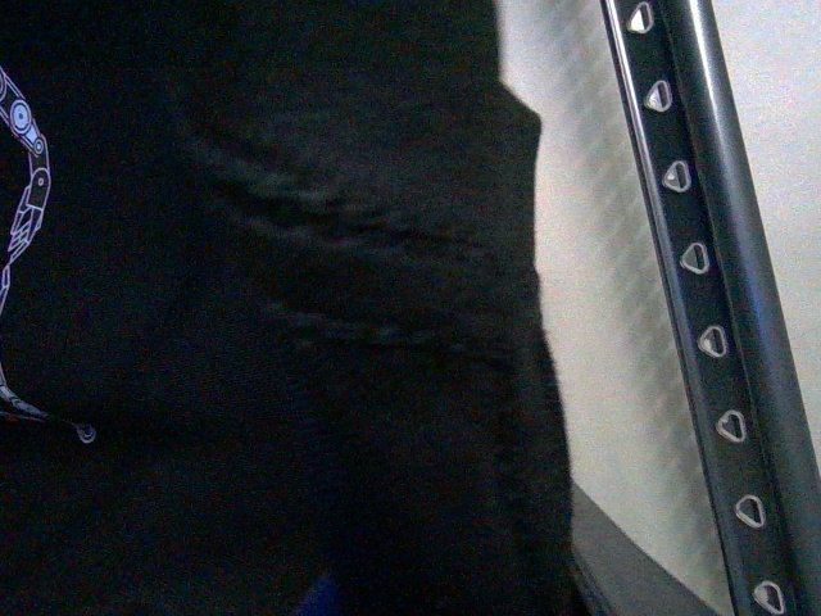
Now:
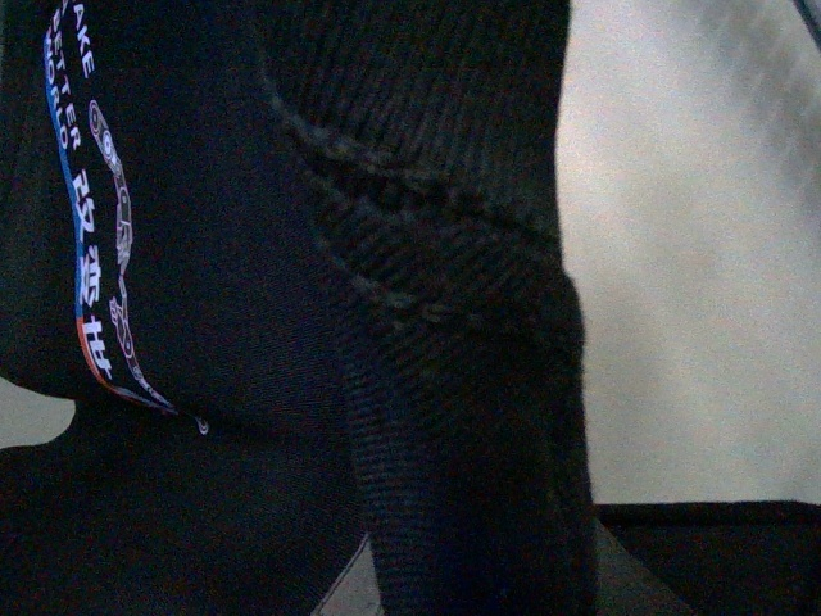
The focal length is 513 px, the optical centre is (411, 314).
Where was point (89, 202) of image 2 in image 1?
out of view
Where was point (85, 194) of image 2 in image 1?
out of view
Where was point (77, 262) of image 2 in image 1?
out of view
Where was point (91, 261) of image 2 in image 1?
out of view
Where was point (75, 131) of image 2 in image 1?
out of view
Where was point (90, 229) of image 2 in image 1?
out of view
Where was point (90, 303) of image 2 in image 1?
out of view
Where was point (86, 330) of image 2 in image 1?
out of view
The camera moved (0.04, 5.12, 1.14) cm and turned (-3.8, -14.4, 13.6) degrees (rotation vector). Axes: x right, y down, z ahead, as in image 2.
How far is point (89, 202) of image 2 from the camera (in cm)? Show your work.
In image 1: out of view, so can't triangulate
Depth by eye ≈ 26.4 cm
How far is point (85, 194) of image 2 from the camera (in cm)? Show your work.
In image 1: out of view, so can't triangulate
Depth by eye ≈ 26.5 cm
